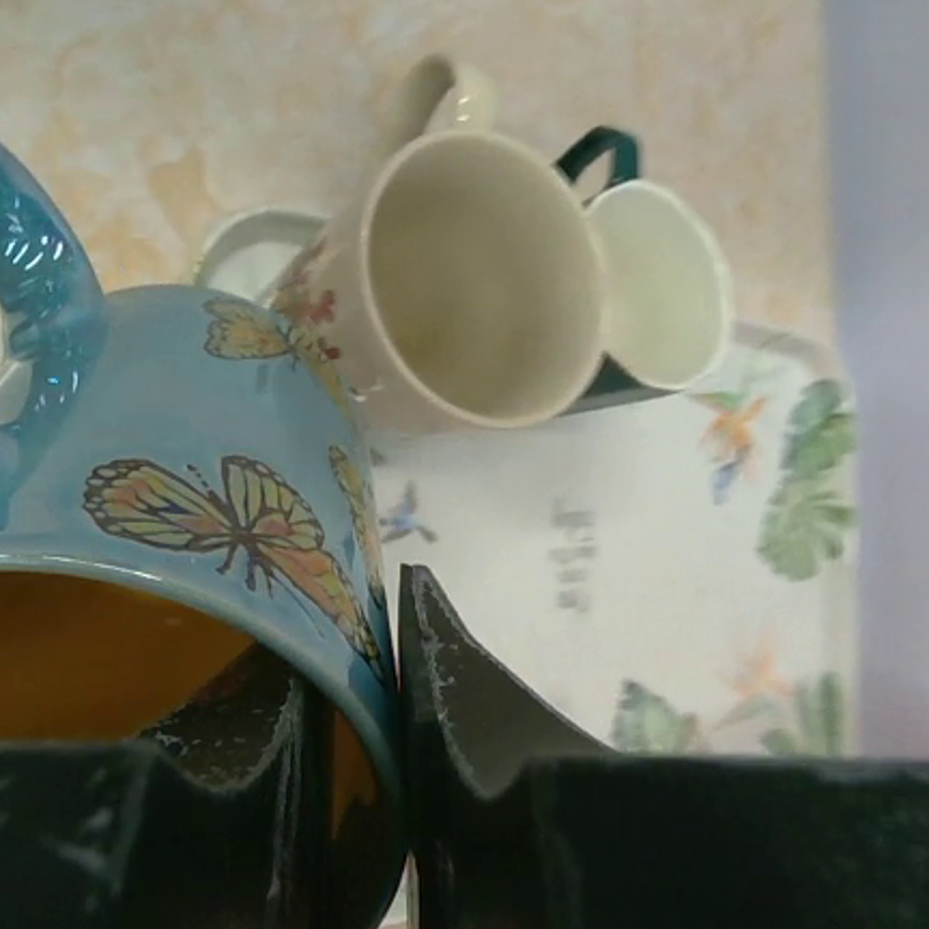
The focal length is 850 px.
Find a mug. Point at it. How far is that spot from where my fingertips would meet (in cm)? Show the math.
Where the fingertips would meet: pixel (374, 584), depth ≈ 14.9 cm
Mug: pixel (450, 291), depth ≈ 31.2 cm
Forward = object depth - fingertip depth = 31.2 - 14.9 = 16.3 cm
Right of the fingertips ≈ 2.4 cm
Down from the fingertips ≈ -8.6 cm
Total distance = sqrt(forward^2 + right^2 + down^2) = sqrt(16.3^2 + 2.4^2 + (-8.6)^2) = 18.6 cm
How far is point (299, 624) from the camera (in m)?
0.096
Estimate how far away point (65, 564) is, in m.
0.086
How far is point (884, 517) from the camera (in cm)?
56.3
